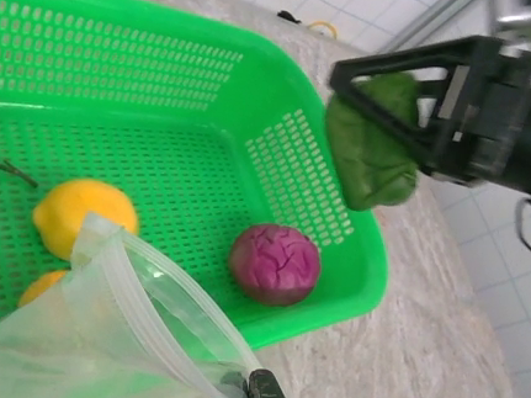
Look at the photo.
> What's the spatial distance between the surface at [500, 391] and the green basket at pixel [341, 284]?
About 14.7 inches, straight-line.
> what is distance of the green basket at pixel [341, 284] to the camera
Roughly 16.1 inches.
> hey which is further back, the surface at [254, 214] or the surface at [500, 391]
The surface at [500, 391] is the farther one.
> Give the 3D distance separating the surface at [293, 101] and the surface at [254, 214].
Approximately 4.5 inches.
> what is distance of the surface at [409, 248] to the camera
About 25.5 inches.
> Nearer to camera: the surface at [157, 163], or the surface at [476, 148]?
The surface at [476, 148] is in front.
> Which of these is closer to the viewer: the surface at [384, 60] or the surface at [293, 101]?
Looks like the surface at [384, 60].
> Estimate the true distance between the surface at [409, 248] and the surface at [476, 148].
Straight line: 16.6 inches.
